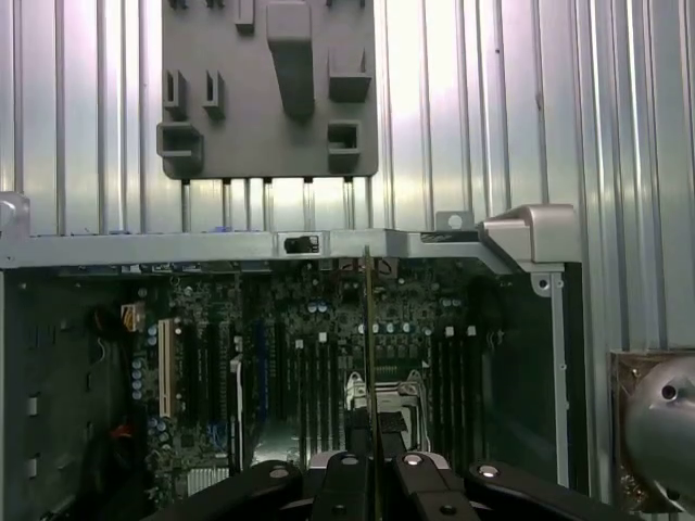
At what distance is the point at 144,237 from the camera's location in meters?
0.247

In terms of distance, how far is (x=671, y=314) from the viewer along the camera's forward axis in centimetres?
44.1

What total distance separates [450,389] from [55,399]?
0.316 m

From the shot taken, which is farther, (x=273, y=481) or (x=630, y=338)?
(x=630, y=338)

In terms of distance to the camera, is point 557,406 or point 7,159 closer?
point 557,406

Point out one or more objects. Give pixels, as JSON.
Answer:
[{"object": "ram", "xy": [370, 327]}, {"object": "CPU socket", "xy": [379, 395]}]

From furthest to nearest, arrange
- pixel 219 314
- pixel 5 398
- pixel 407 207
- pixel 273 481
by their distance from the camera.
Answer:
pixel 407 207, pixel 219 314, pixel 5 398, pixel 273 481

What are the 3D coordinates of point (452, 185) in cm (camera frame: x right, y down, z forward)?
(10.5, -8.1, 42.8)

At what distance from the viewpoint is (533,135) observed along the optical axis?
43.5 cm

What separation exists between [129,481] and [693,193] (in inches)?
23.70

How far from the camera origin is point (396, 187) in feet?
1.395

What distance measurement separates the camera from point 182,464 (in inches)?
15.27

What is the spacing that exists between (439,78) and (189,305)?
1.085ft

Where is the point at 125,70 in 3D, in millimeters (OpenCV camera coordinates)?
(-218, -193, 418)

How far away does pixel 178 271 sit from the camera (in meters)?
0.315

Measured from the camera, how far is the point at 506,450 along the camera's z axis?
356 mm

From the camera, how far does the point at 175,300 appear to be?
0.391m

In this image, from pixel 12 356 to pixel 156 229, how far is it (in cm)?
18.5
